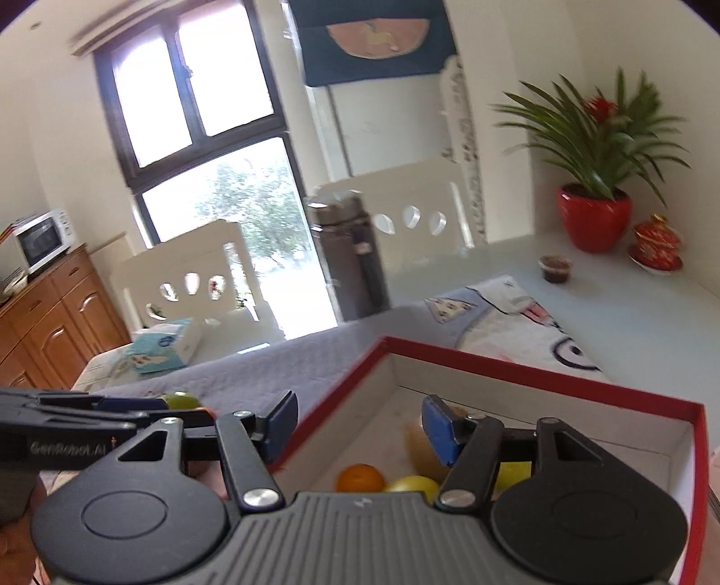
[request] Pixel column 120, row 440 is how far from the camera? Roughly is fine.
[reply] 10 cm
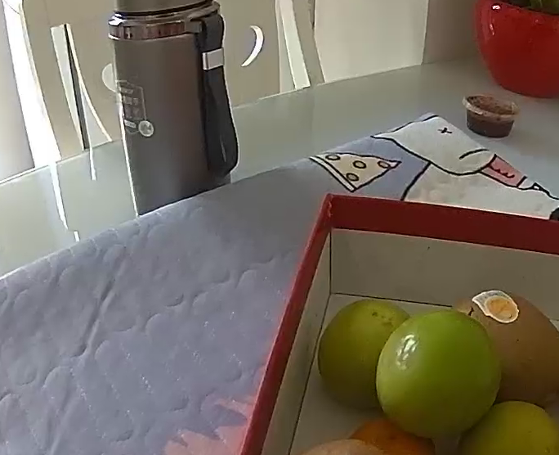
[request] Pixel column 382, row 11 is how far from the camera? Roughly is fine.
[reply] 80 cm
